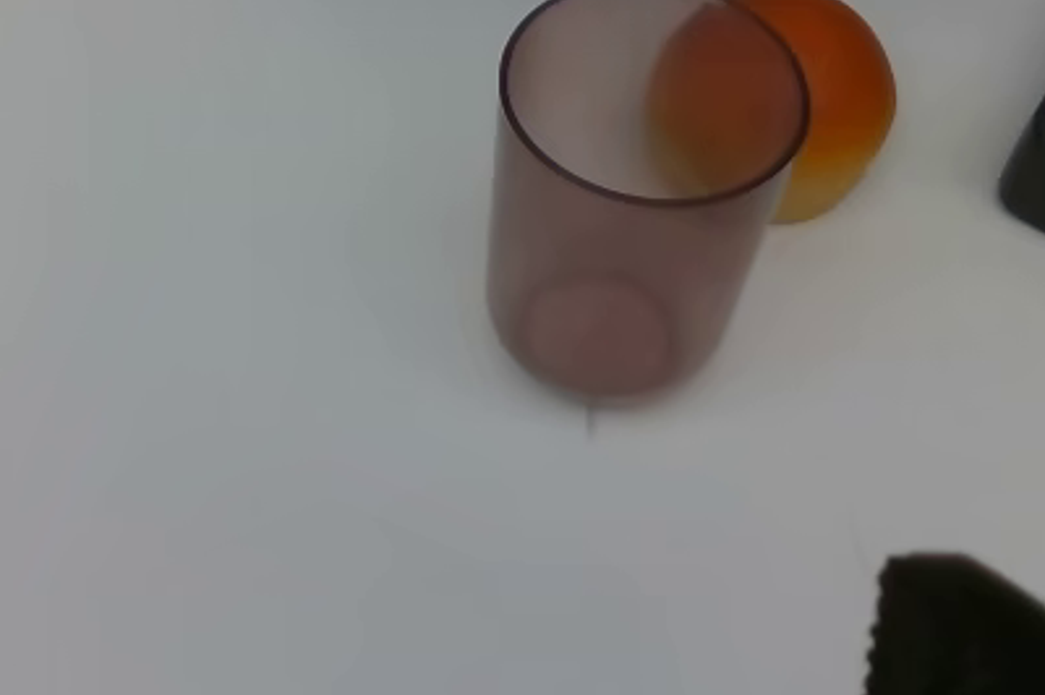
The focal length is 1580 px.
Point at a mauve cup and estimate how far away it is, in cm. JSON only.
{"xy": [654, 103], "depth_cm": 40.6}
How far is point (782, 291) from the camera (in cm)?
44.8
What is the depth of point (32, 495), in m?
0.415
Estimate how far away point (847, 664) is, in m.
0.385
